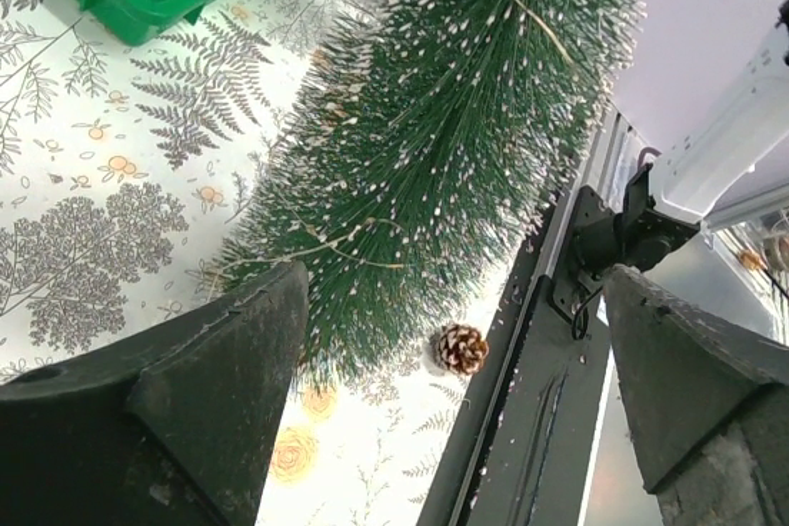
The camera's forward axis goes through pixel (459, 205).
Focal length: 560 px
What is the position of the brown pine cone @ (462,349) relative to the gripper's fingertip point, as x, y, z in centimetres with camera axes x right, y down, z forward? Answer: (0.4, 10.2, 31.9)
